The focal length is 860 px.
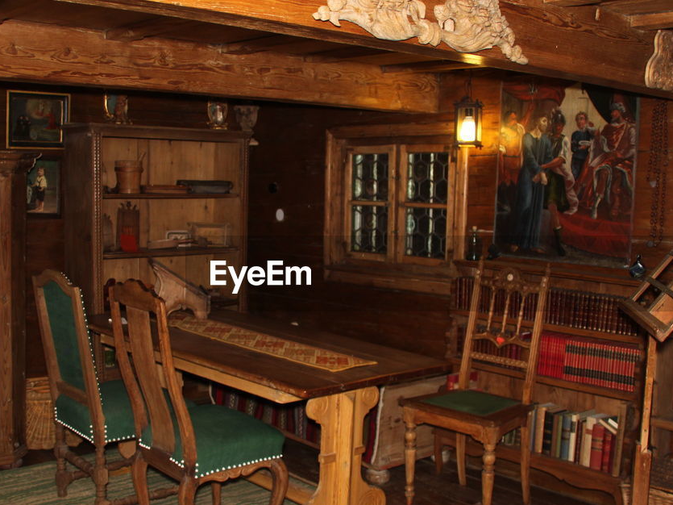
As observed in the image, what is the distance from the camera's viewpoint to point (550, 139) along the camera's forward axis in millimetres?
4628

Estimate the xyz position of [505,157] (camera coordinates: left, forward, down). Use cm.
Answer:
(-95, 485, -53)

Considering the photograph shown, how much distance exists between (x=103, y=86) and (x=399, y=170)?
6.79ft

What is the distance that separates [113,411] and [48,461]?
1166 millimetres

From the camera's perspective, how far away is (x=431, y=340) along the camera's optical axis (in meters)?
5.19

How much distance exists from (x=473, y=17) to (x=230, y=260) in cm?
351

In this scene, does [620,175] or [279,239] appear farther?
[279,239]

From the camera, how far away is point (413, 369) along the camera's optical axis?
3809 millimetres

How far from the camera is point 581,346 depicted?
14.3ft

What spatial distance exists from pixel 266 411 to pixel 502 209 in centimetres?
189

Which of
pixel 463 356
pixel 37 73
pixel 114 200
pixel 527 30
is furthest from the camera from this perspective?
pixel 114 200

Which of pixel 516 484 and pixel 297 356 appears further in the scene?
pixel 516 484

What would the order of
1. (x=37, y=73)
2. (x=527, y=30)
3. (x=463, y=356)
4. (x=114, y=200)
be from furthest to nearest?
1. (x=114, y=200)
2. (x=463, y=356)
3. (x=37, y=73)
4. (x=527, y=30)

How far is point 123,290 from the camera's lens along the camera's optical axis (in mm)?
3521

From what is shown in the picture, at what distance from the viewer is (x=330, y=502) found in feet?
12.4

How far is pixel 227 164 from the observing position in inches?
239

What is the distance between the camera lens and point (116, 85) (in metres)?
4.01

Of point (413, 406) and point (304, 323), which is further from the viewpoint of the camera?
point (304, 323)

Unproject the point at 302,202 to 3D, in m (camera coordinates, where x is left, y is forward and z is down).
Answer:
(0.24, 6.00, -0.34)

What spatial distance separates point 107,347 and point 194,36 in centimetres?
212

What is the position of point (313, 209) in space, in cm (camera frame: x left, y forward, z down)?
(15, 592, -30)

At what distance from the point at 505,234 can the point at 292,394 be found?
194 cm

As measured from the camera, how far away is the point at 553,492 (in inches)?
181
